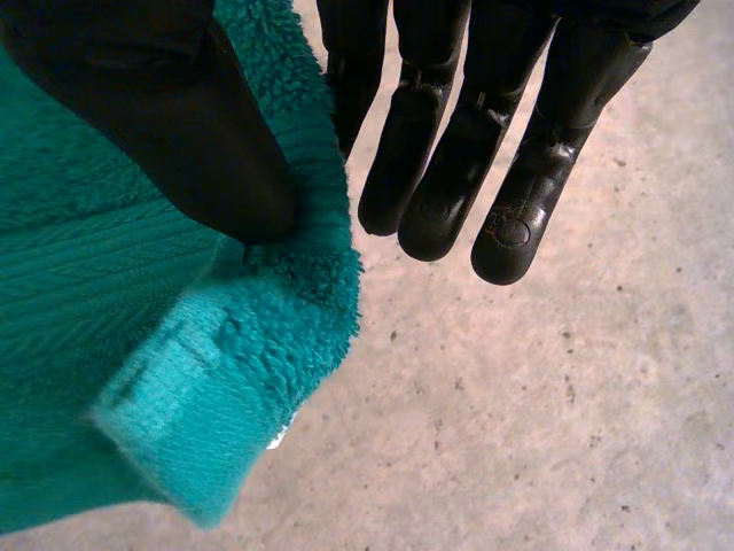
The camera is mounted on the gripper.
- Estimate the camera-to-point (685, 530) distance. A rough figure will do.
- roughly 643 mm
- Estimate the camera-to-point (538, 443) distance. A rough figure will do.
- roughly 601 mm
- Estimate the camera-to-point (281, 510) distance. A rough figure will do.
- roughly 495 mm
